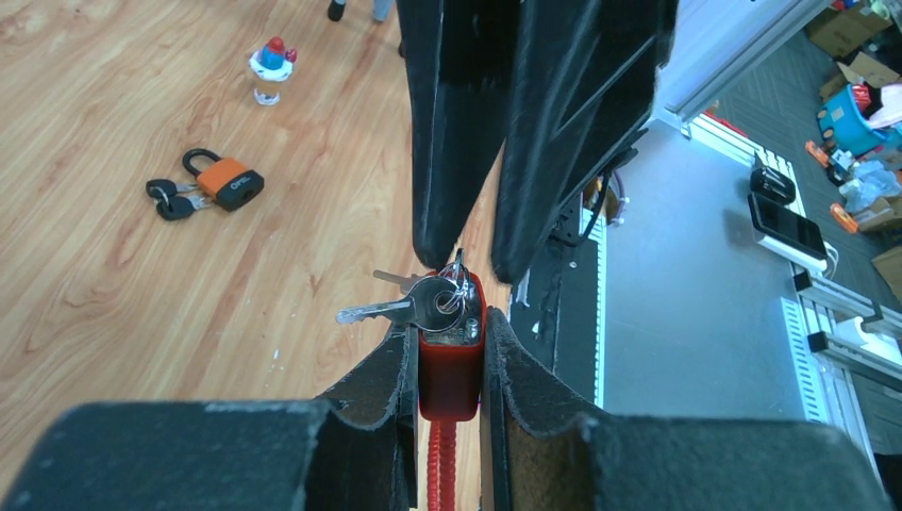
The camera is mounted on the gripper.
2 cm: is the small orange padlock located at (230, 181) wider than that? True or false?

True

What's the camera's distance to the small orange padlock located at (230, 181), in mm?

I'd estimate 429 mm.

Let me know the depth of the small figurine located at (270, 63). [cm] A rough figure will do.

The depth is 46 cm.

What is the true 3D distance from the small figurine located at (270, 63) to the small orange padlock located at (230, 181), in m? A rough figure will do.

0.13 m

